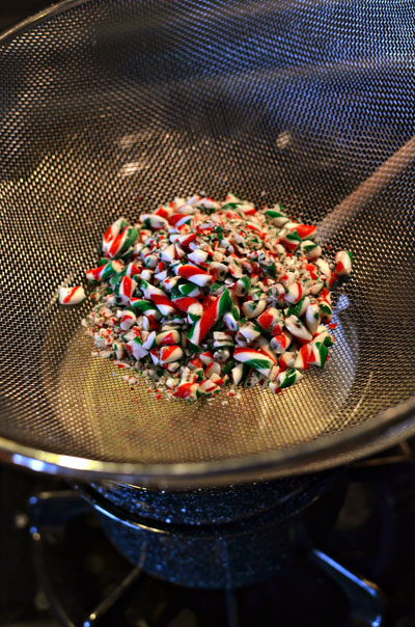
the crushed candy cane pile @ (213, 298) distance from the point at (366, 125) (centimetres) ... 10.8
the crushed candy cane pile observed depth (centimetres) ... 33.7
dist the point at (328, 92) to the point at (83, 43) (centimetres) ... 11.1
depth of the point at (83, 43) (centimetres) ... 38.0
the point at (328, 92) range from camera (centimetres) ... 37.7
